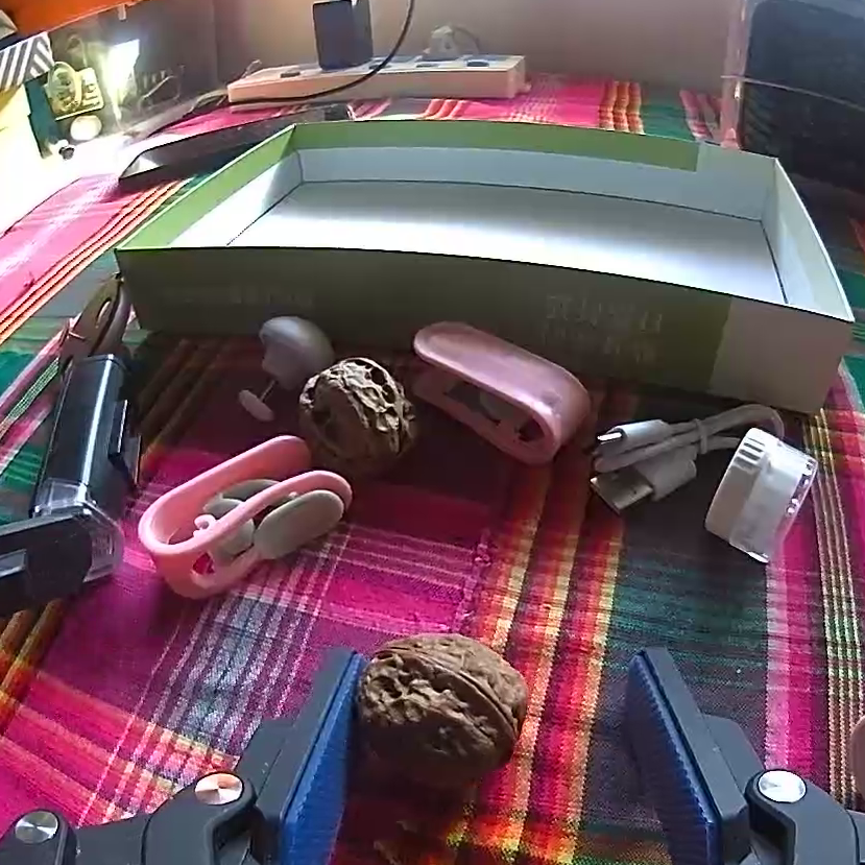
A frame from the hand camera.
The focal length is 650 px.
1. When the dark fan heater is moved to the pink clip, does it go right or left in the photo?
left
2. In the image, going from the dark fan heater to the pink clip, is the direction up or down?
down
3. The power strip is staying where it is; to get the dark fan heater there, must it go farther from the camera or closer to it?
farther
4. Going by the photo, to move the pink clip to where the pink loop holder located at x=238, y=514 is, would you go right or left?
left
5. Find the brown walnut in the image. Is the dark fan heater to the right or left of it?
right
